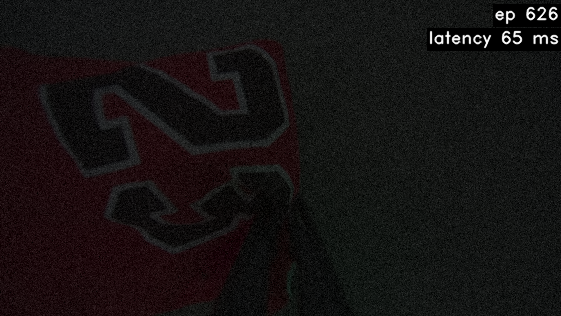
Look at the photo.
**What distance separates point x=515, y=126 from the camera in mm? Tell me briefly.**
About 145 millimeters.

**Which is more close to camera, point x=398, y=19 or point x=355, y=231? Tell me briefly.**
That's point x=355, y=231.

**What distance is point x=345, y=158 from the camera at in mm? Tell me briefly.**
I'd say 141 millimeters.

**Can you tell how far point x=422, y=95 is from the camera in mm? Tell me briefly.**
Roughly 148 millimeters.

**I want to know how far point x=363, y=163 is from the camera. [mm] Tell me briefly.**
Estimated at 140 millimeters.

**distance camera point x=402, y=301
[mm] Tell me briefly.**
I'd say 130 millimeters.

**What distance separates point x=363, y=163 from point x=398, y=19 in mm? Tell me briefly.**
About 117 millimeters.

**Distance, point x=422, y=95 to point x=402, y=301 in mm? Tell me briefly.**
It's about 136 millimeters.

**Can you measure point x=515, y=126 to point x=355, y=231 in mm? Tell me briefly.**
I get 138 millimeters.

